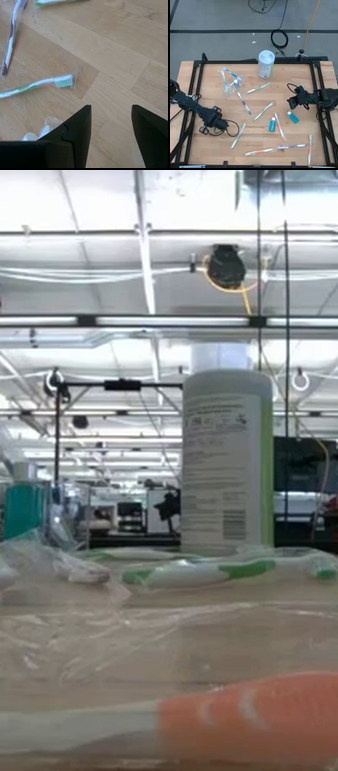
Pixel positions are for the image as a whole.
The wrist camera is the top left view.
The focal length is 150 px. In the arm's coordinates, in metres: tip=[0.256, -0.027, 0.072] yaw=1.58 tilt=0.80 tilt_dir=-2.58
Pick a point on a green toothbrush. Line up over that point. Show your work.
Green toothbrush: pixel (33, 86)
Where the gripper would land: (136, 118)
Gap right in the picture ≈ -0.157 m
Gap up in the picture ≈ 0.054 m
Picture right, in the arm's axes = (cos(yaw), sin(yaw)) = (cos(1.58), sin(1.58)) = (-0.009, 1.000)
Picture up, in the arm's axes = (-sin(yaw), cos(yaw)) = (-1.000, -0.009)
Move = gap right · picture right + gap up · picture up = -0.157 · (-0.009, 1.000) + 0.054 · (-1.000, -0.009) = (-0.053, -0.157) m
New position = tip + move = (0.256, -0.027) + (-0.053, -0.157) = (0.203, -0.184) m
Length of the move = √((-0.053)² + (-0.157)²) = 0.166 m
Lined up to begin with (within 0.02 m)? 0.166 ≥ 0.02, so no
